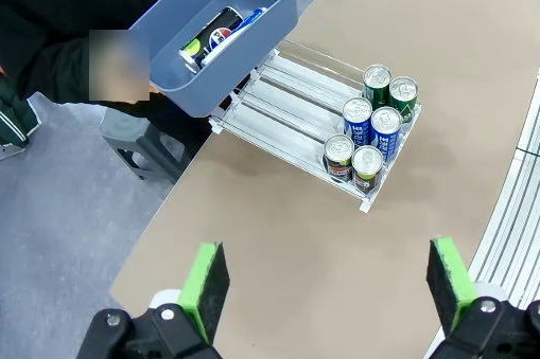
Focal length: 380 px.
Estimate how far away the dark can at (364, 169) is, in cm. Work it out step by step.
True span ≈ 4.5 cm
Edges: (353, 169), (381, 169)
Span in pixels = 381 - 353 = 28 px
Depth = focal length · true span / span in pixels = 380 · 4.5 / 28 = 61.1 cm
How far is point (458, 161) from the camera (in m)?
0.736
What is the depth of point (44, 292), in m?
1.471
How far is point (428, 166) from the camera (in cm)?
73.7
